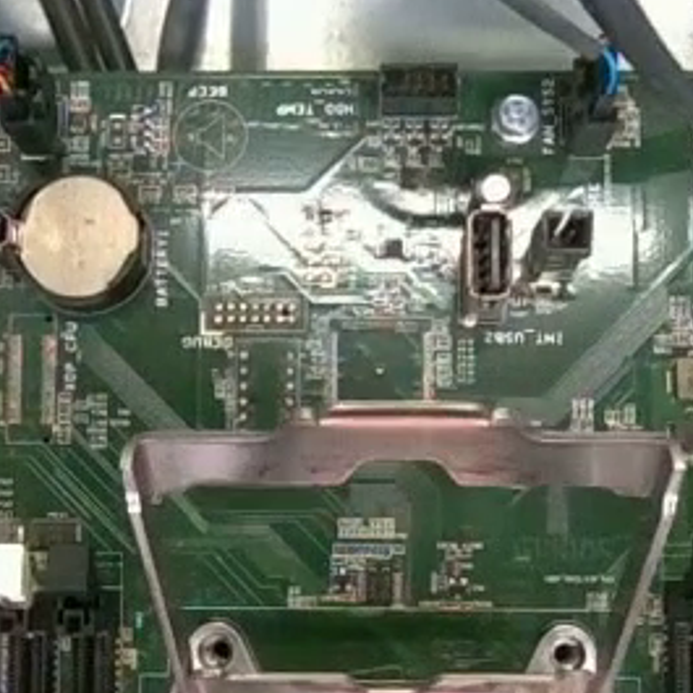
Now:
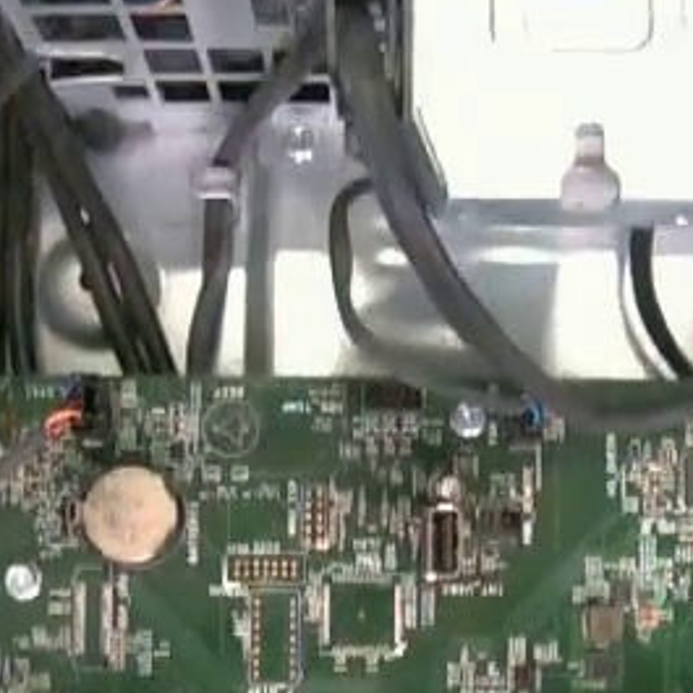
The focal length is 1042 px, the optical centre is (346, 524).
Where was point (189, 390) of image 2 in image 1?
[157, 91]
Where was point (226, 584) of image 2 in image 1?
[204, 333]
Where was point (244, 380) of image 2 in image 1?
[228, 77]
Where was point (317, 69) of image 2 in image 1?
out of view
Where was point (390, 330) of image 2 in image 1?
[414, 35]
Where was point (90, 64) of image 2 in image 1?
out of view
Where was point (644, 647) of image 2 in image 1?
out of view
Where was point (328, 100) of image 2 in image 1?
out of view
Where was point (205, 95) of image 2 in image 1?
out of view
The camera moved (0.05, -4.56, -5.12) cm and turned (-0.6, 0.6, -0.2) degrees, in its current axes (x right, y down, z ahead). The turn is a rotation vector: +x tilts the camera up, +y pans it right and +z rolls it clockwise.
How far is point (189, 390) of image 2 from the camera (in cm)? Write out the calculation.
In image 1: (157, 91)
Lens distortion: small
With the camera's turn undone = (157, 91) rotated by (0.6, -0.6, 0.2) degrees = (146, 77)
Parallax in y = 77 - 390 = -313 px
Pixels from centre = 77 - 524 = -447 px
Depth = (focal length * move down - pixels from centre * move ahead) / parallax = (1042 * (-4.56) - (-447) * (-5.12)) / (-313) = (-4751.52 - 2288.64) / (-313) = -7040.16 / (-313) = 22.5 cm
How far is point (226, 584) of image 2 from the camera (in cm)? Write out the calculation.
In image 1: (204, 333)
Lens distortion: small
With the camera's turn undone = (204, 333) rotated by (0.6, -0.6, 0.2) degrees = (193, 321)
Parallax in y = 321 - 584 = -263 px
Pixels from centre = 321 - 524 = -203 px
Depth = (focal length * move down - pixels from centre * move ahead) / parallax = (1042 * (-4.56) - (-203) * (-5.12)) / (-263) = (-4751.52 - 1039.36) / (-263) = -5790.88 / (-263) = 22.0 cm
